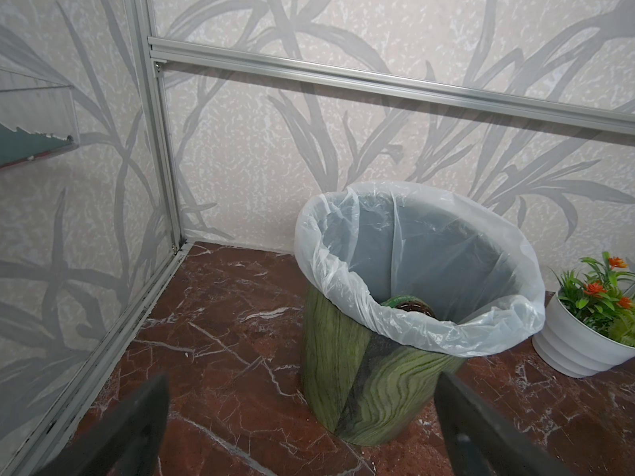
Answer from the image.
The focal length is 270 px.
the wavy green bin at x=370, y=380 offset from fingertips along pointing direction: 13 centimetres
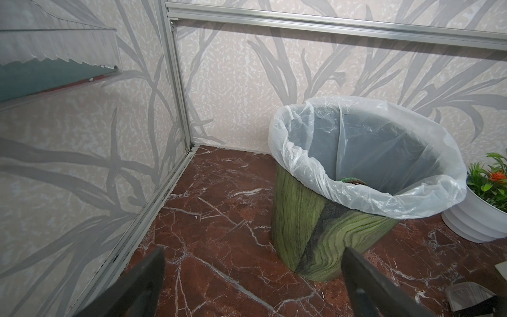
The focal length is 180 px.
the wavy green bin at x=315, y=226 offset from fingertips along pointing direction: 13 centimetres
